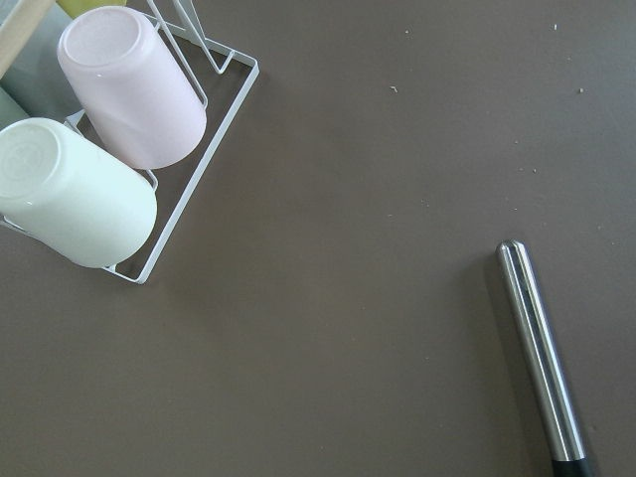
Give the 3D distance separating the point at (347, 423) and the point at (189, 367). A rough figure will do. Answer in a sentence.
The segment joining the point at (347, 423) and the point at (189, 367) has a length of 13 centimeters.
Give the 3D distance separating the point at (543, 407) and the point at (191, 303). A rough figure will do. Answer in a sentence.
The segment joining the point at (543, 407) and the point at (191, 303) has a length of 29 centimeters.
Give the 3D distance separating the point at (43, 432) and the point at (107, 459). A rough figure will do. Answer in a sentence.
The segment joining the point at (43, 432) and the point at (107, 459) has a length of 6 centimeters.
